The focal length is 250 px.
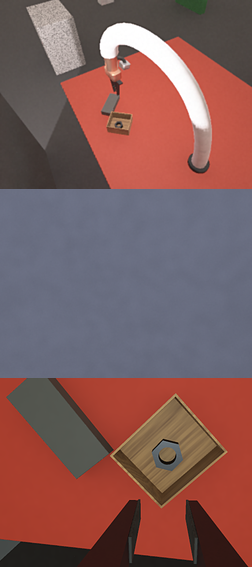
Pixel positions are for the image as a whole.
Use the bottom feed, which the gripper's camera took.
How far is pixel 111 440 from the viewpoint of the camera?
0.370 metres

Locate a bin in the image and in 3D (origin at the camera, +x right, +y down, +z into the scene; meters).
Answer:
[173, 430], at (0.067, -0.059, 0.348)

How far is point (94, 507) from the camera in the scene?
40.1 cm

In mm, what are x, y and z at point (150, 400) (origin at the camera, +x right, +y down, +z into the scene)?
(34, -100, 346)

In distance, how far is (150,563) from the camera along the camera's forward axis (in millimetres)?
934

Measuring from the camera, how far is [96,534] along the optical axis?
1.353 ft

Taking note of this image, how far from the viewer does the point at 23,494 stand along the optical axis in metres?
0.414

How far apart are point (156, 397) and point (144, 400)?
18 mm

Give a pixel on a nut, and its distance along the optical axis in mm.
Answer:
(164,463), 346 mm

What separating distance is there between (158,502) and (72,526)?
6.28 inches

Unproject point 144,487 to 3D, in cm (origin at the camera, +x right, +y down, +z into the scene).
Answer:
(2.4, 2.0, 32.6)

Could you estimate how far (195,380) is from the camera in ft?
1.079

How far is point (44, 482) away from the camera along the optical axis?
40.3 cm

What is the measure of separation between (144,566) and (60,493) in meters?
0.619

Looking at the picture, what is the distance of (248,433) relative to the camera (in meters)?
0.335

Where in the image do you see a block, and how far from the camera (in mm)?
(59, 421), 342 mm
